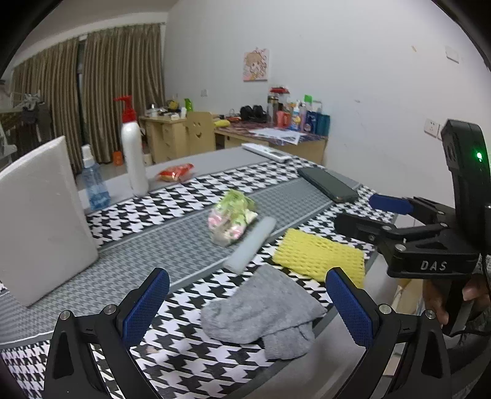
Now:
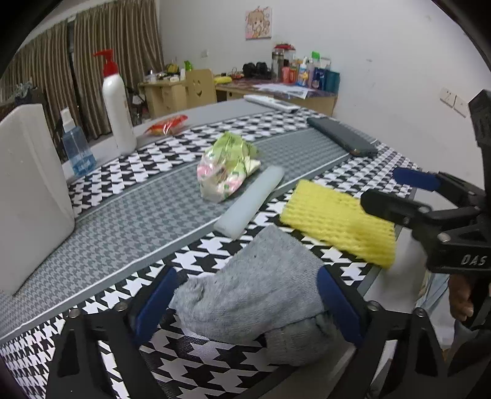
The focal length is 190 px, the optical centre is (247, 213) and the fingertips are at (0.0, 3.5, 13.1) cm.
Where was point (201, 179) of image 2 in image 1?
[212, 228]
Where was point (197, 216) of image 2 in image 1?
[208, 257]
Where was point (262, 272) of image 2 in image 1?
[259, 295]
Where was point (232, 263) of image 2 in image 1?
[238, 291]
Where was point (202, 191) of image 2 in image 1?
[212, 237]
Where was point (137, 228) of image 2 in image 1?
[159, 263]
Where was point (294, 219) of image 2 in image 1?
[283, 259]
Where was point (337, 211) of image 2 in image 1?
[317, 252]
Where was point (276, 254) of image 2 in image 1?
[269, 284]
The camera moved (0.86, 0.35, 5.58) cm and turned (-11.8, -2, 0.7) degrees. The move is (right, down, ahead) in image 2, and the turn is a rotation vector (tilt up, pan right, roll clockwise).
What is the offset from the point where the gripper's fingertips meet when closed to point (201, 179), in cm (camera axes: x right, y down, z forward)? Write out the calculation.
In image 1: (212, 228)
Lens distortion: small
With the camera's turn undone = (212, 228) rotated by (11.8, 2, -0.7) degrees = (219, 189)
Disparity in x = 219 - 201 = 18 px
Pixels from centre = 219 - 247 = -28 px
Depth = (focal length * move right - pixels from centre * move ahead) / disparity = (190 * 0.86 - (-28) * 5.58) / 18 = (163.4 - (-156.24)) / 18 = 319.64 / 18 = 17.8 cm
Right of the camera ~ -4.4 cm
Down from the camera ~ -3.4 cm
Offset = (right, down, depth) - fingertips = (-4.4, -3.4, 17.8) - (0.0, 3.5, 13.1) = (-4.4, -6.9, 4.7) cm
Between the fingers? no
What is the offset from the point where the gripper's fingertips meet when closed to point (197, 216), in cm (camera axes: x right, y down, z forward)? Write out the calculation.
In image 1: (208, 257)
Lens distortion: small
With the camera's turn undone = (208, 257) rotated by (11.8, 2, -0.7) degrees = (216, 217)
Disparity in x = 216 - 197 = 19 px
Pixels from centre = 216 - 247 = -31 px
Depth = (focal length * move right - pixels from centre * move ahead) / disparity = (190 * 0.86 - (-31) * 5.58) / 19 = (163.4 - (-172.98)) / 19 = 336.38 / 19 = 17.7 cm
Right of the camera = (x - centre x) * depth / focal length = (197 - 247) * 17.7 / 190 = -4.7 cm
Down from the camera = (y - centre y) * depth / focal length = (216 - 213) * 17.7 / 190 = 0.3 cm
Offset = (right, down, depth) - fingertips = (-4.7, 0.3, 17.7) - (0.0, 3.5, 13.1) = (-4.7, -3.2, 4.6) cm
Between the fingers? no
